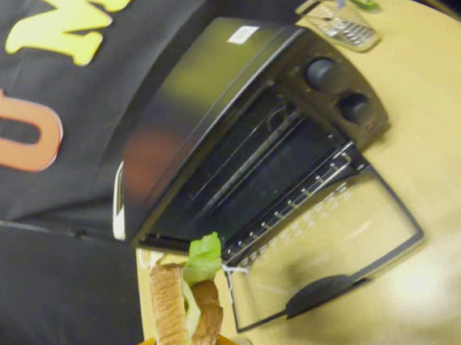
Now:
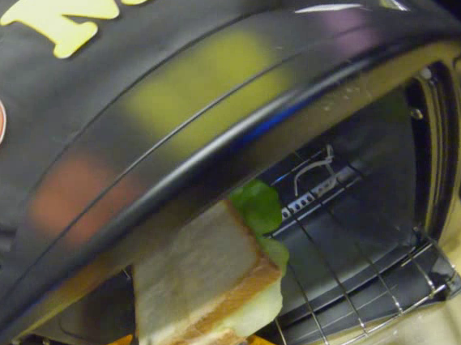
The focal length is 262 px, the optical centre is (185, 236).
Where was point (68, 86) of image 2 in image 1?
[100, 83]
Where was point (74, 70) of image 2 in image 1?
[99, 70]
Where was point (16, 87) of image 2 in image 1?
[55, 94]
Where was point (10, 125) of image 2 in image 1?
[65, 123]
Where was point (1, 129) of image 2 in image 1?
[59, 128]
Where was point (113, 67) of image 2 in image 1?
[130, 62]
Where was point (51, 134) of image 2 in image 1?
[102, 121]
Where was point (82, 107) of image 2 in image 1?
[119, 96]
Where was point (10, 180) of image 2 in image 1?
[80, 162]
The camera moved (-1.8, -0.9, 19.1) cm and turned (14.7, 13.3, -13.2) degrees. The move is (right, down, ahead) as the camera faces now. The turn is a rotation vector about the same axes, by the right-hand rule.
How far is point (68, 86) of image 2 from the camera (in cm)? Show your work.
In image 1: (100, 83)
Lens distortion: too large to triangulate
Estimated depth ≈ 43.2 cm
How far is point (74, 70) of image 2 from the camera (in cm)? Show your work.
In image 1: (99, 70)
Lens distortion: too large to triangulate
Estimated depth ≈ 40.9 cm
